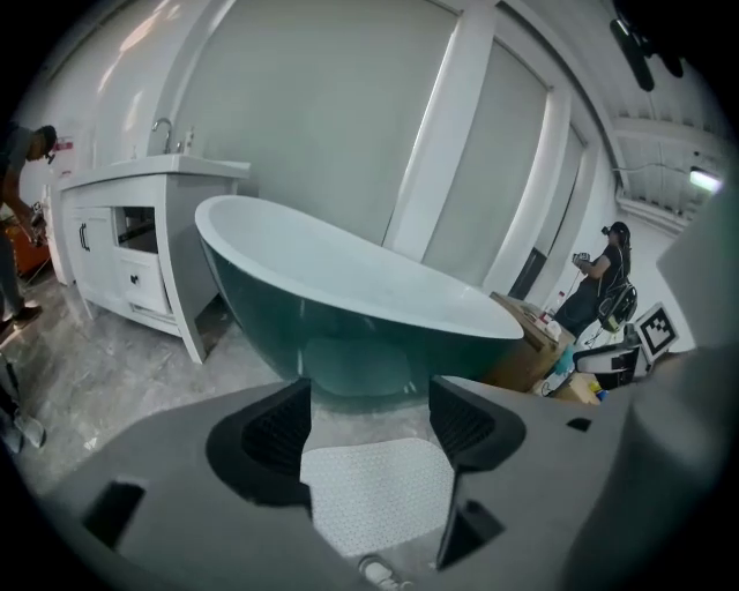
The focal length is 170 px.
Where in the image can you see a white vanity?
(132, 248)

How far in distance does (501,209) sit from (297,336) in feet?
5.27

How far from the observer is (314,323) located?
25.4cm

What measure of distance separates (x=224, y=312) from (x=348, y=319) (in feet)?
3.40

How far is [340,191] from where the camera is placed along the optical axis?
89.0 cm

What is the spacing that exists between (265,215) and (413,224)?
2.406 ft

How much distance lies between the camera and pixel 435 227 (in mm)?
1109

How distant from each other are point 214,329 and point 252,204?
2.282ft

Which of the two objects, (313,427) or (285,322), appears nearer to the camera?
(285,322)

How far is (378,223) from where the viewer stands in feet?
3.33

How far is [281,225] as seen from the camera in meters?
0.64

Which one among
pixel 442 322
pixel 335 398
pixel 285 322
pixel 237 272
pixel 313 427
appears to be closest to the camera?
pixel 237 272

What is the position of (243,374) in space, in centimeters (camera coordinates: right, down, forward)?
(-54.6, 34.9, 62.3)

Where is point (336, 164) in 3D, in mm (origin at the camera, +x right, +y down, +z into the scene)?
(-174, -712, 814)

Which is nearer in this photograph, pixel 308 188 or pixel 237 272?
pixel 237 272

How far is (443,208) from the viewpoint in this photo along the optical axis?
1045 millimetres

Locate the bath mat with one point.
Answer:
[375,494]

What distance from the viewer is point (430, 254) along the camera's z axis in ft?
3.95

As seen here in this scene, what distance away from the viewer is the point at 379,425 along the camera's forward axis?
2.050 feet
